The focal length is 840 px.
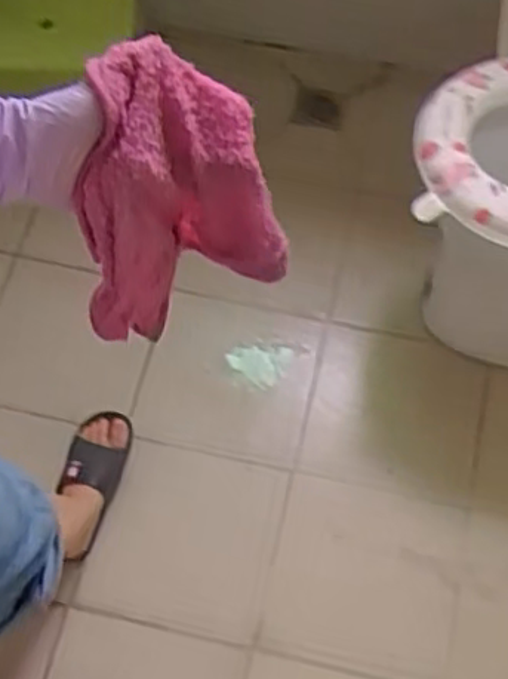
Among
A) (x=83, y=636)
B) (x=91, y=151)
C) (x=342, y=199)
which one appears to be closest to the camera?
(x=91, y=151)

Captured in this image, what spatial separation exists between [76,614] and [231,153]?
943 mm

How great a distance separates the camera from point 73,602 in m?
1.288

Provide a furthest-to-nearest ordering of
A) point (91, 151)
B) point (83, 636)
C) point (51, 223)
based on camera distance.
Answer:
point (51, 223)
point (83, 636)
point (91, 151)

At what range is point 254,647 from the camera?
1.289 m

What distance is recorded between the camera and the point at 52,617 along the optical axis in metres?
1.269

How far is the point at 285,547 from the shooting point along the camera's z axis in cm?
136.8

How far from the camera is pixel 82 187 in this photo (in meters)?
0.519

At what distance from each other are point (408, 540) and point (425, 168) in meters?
0.597

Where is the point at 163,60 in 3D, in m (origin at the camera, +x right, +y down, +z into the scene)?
(-0.054, -0.167, 0.524)

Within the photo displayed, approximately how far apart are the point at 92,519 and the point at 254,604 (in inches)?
11.49

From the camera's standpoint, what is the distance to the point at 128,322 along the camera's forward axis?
23.44 inches

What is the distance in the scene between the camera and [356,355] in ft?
4.982

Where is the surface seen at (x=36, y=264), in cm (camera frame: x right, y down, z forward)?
(-37.6, -12.8, 148.2)

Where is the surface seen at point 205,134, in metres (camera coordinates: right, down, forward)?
(-0.031, -0.129, 0.547)

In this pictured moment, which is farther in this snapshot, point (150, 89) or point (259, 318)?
point (259, 318)

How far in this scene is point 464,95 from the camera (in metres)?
1.215

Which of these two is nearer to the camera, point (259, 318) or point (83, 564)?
point (83, 564)

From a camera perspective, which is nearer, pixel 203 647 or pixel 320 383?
pixel 203 647

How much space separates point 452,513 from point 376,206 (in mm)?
612

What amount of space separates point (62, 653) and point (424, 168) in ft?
2.878

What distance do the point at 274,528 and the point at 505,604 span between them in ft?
1.266

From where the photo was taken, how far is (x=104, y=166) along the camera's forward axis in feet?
1.681
